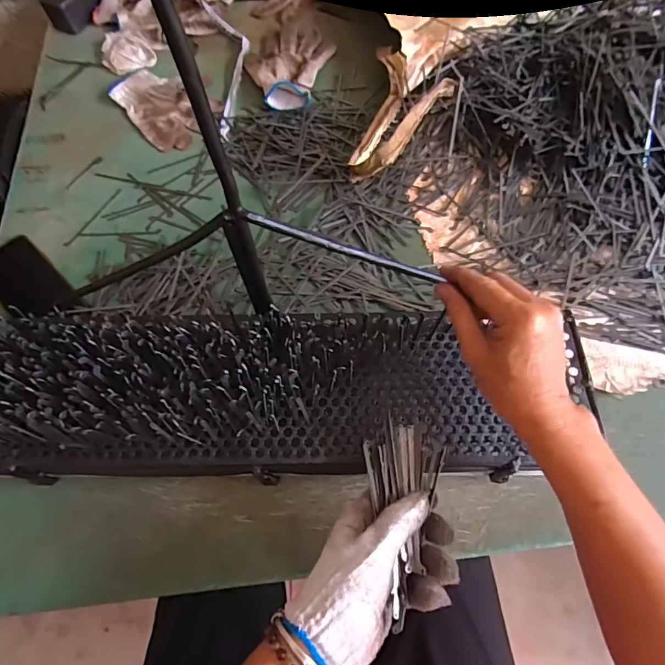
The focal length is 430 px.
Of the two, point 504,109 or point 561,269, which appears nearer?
point 561,269

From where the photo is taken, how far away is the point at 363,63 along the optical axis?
700 mm

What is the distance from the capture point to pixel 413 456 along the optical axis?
358 millimetres

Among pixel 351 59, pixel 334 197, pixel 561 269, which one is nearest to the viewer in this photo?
pixel 561 269

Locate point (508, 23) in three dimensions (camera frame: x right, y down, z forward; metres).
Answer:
(0.260, -0.457, 0.641)

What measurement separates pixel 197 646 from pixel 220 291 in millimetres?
385

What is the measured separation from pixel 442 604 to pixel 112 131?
0.74 m

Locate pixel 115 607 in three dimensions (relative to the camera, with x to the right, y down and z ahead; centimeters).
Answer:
(-47.0, 59.6, 94.0)

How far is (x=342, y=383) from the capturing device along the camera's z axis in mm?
394

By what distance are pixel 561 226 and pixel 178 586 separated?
59.1cm

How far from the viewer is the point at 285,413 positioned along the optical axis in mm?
388

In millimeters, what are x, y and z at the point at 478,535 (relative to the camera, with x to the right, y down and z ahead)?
(141, 195, 417)

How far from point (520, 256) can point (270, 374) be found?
36.2cm

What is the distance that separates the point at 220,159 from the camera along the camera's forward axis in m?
0.26

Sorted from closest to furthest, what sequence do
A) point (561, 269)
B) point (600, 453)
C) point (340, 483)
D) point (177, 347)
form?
point (600, 453) < point (177, 347) < point (340, 483) < point (561, 269)

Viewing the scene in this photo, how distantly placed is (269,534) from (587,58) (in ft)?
2.34

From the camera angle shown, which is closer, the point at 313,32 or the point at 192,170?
the point at 192,170

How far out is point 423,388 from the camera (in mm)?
396

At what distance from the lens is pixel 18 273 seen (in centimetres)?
55.8

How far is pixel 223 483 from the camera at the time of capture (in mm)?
445

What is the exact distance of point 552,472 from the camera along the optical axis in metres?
0.28

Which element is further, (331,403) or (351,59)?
(351,59)

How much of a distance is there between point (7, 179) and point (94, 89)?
0.675 ft
